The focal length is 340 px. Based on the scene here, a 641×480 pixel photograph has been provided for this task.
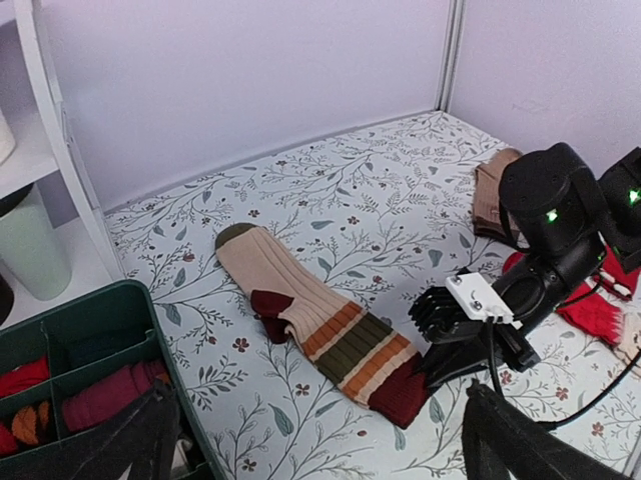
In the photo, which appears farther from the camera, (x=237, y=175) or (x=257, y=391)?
(x=237, y=175)

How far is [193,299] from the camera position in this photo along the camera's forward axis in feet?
1.226

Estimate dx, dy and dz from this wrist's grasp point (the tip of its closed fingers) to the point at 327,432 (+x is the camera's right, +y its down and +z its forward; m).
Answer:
(0.008, 0.122, 0.173)

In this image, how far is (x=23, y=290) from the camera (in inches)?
12.32

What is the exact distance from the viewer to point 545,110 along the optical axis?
0.638 meters

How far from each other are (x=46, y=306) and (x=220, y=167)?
38.8 centimetres

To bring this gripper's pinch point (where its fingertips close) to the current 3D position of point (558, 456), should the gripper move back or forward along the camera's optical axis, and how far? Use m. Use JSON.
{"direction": "back", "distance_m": 0.044}

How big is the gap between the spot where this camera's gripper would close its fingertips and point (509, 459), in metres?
0.056

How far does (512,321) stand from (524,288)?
29 millimetres

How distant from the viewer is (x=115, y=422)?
0.216ft

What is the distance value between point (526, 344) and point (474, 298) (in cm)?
6.9

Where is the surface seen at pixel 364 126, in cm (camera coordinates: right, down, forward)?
(10.7, -25.2, 75.5)

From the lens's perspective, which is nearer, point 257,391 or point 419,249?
point 257,391

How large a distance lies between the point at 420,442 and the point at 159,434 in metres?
0.256

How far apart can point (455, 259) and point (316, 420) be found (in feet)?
0.891

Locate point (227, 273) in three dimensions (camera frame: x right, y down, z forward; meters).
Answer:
(-0.109, 0.046, 0.405)

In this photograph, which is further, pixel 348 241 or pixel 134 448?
pixel 348 241

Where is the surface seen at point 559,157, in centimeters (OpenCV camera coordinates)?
(17.2, -5.6, 19.7)

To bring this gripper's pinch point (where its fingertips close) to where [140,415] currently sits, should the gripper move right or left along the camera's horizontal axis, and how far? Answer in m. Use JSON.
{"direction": "left", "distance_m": 0.046}

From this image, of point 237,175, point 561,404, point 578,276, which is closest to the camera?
point 578,276

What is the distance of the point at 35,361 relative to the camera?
0.799 feet

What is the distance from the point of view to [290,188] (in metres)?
0.538

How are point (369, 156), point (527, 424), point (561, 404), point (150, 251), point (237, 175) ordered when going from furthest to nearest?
point (369, 156) → point (237, 175) → point (150, 251) → point (561, 404) → point (527, 424)

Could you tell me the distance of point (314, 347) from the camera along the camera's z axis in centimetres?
32.1

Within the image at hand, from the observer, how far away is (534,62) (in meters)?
0.606

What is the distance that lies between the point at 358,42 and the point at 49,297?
686 millimetres

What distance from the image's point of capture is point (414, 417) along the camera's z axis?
26.9cm
